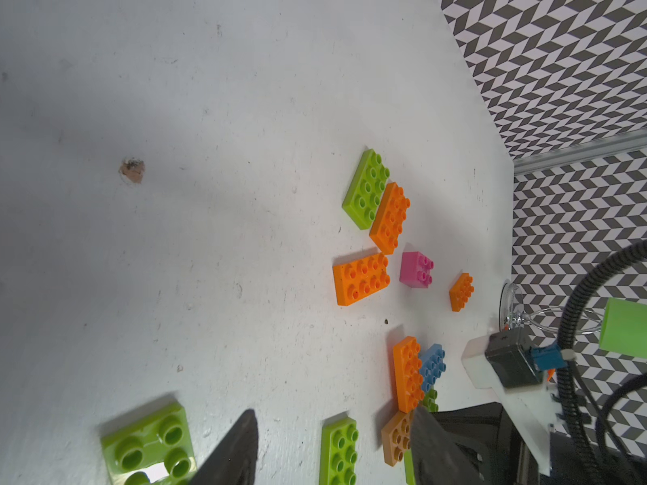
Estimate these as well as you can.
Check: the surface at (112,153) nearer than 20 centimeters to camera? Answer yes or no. yes
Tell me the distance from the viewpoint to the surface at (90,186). 11.9 centimeters
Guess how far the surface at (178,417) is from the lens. 12.7 centimeters
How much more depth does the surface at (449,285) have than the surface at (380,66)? 10.6 centimeters
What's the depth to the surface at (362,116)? 26.6 centimeters
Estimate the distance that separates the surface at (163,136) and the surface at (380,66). 23.7 centimeters
